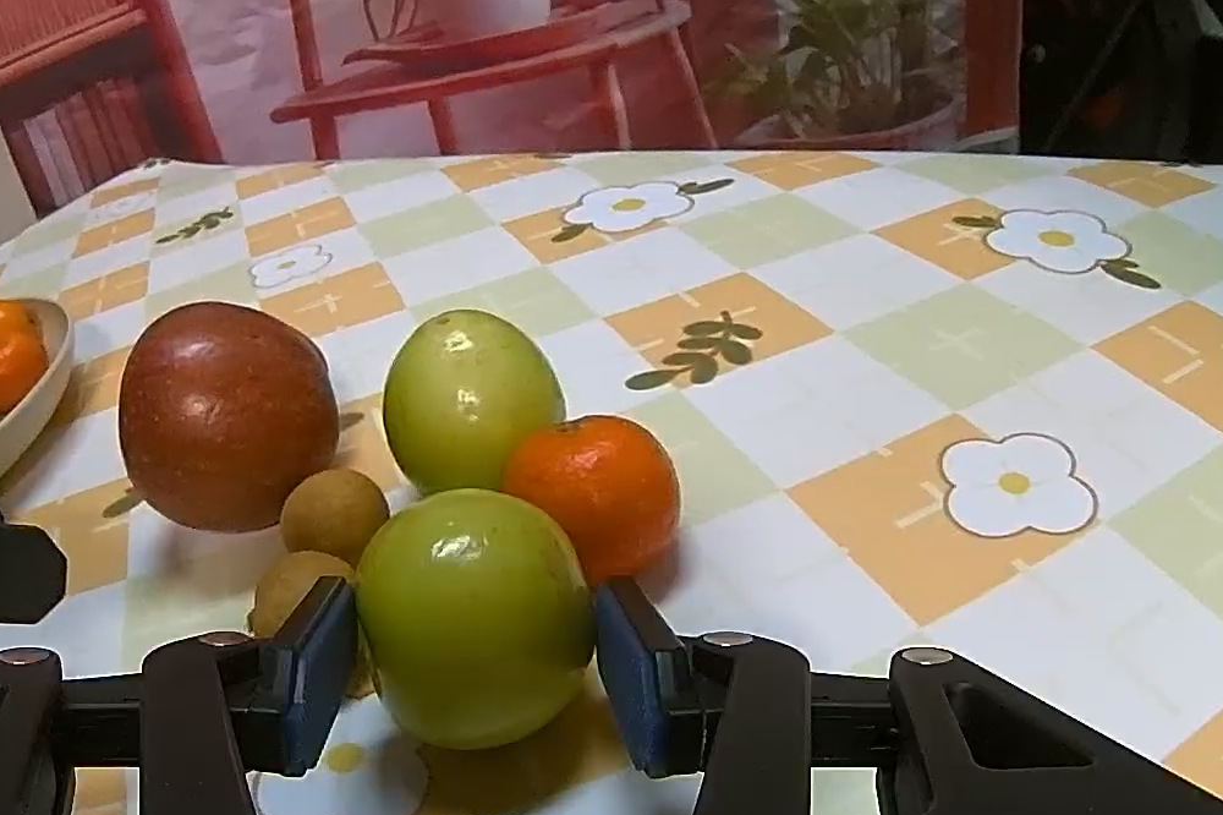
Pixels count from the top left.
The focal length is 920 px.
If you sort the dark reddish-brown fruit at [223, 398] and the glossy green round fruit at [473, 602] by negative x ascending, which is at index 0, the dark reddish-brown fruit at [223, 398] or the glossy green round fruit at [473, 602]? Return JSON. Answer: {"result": "the glossy green round fruit"}
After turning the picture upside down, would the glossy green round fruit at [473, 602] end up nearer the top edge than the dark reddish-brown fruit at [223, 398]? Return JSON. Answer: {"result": "yes"}
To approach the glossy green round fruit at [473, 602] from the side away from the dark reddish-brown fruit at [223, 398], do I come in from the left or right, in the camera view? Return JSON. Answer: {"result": "right"}
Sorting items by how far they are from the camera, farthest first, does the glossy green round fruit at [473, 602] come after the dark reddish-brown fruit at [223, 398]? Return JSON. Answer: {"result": "yes"}
